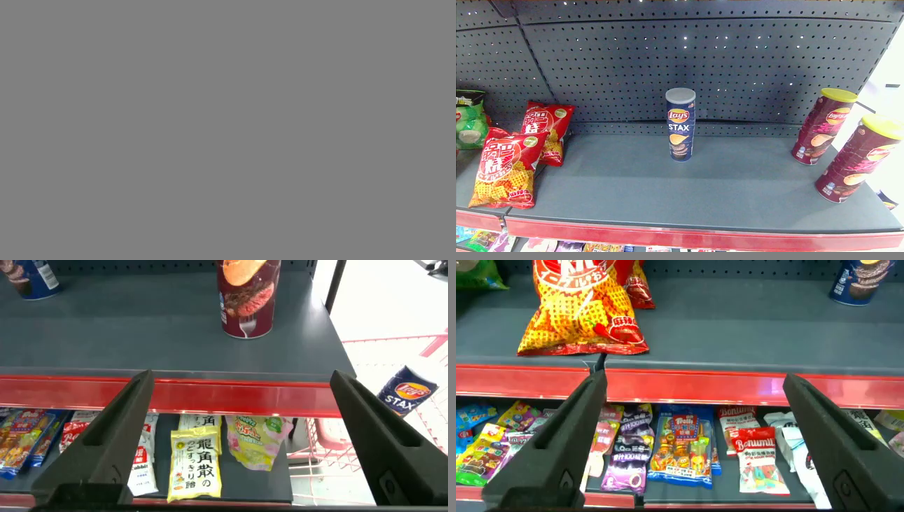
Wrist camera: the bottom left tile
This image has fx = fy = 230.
> Length of the yellow packet near [196, 463]?
(a) 27.1 cm (b) 11.5 cm (c) 7.5 cm (d) 17.6 cm
(d) 17.6 cm
> From this photo, how wide is the yellow packet near [196, 463]?
(a) 7.8 cm (b) 11.7 cm
(b) 11.7 cm
> Estimate the distance between the camera and the yellow packet near [196, 463].
(a) 57.1 cm (b) 20.5 cm (c) 34.2 cm (d) 95.4 cm
(a) 57.1 cm
